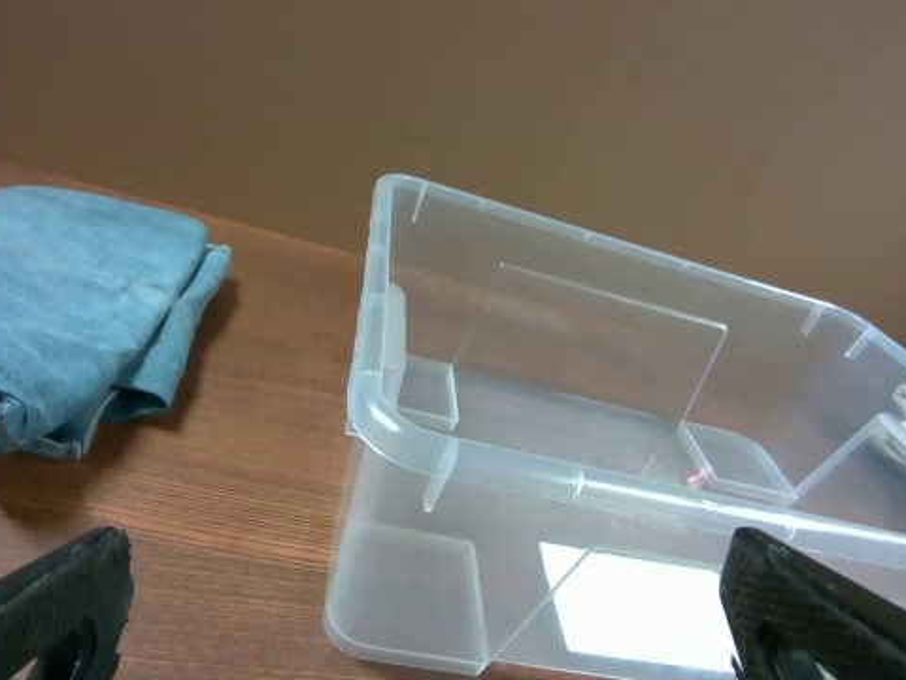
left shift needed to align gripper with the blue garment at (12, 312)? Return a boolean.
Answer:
true
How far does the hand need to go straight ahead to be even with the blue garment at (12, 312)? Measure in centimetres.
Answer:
21.1
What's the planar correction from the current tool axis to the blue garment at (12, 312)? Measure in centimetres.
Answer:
21.2 left and 5.0 down
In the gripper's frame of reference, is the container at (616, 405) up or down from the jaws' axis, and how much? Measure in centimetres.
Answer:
19.4 down
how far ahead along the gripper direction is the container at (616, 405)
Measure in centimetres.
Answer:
35.6
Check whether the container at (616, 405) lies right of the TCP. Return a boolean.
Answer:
true
